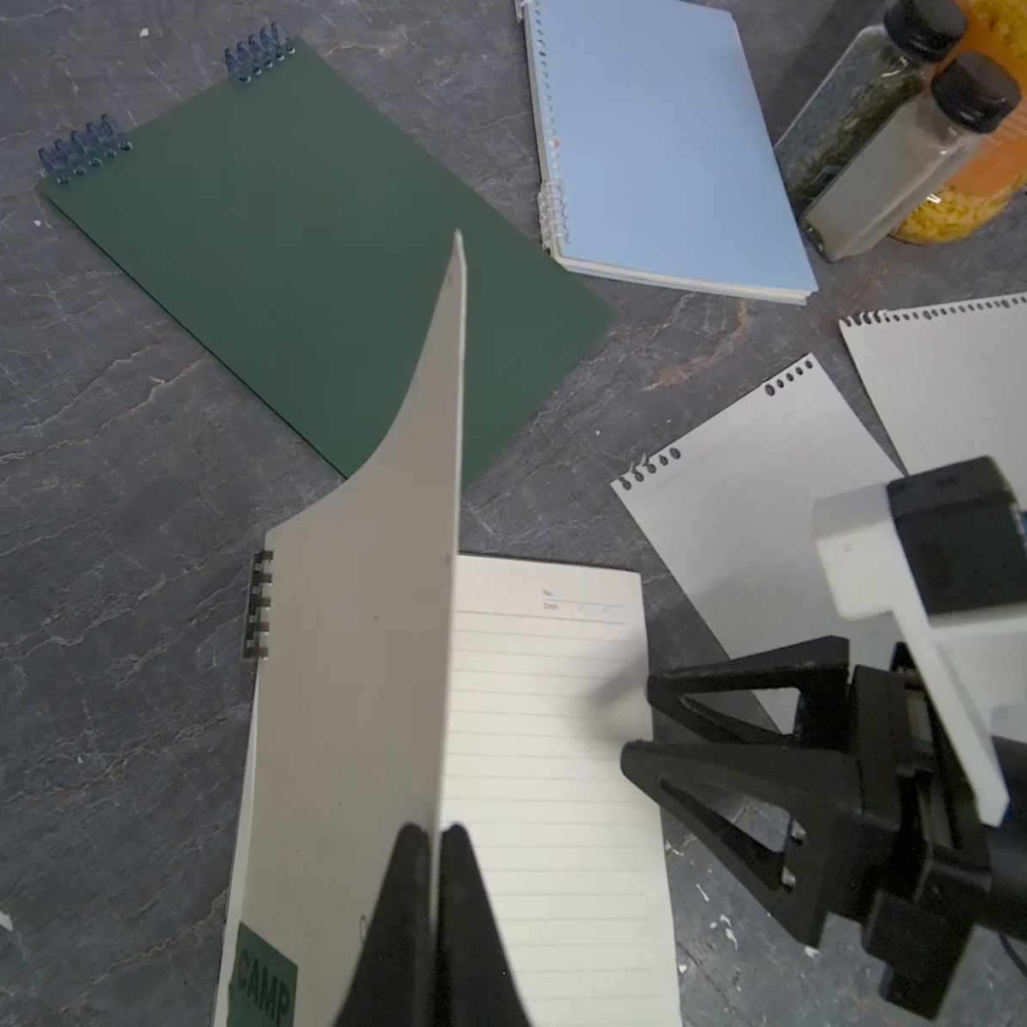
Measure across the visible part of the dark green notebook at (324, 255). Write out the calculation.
Real size ≈ 26.4 cm
Endpoints: (165, 113), (519, 429)
Size in the image = √((519 − 165)² + (429 − 113)²) = 475 px
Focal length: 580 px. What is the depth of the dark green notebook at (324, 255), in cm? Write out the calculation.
Depth = focal length × real size ÷ size in the image = 580 × 26.4 ÷ 475 = 32.2 cm
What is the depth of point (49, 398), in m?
0.265
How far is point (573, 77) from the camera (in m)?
0.402
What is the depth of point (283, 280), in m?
0.309
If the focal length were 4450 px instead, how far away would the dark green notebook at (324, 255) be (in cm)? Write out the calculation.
Depth = focal length × real size ÷ size in the image = 4450 × 26.4 ÷ 475 = 247.3 cm
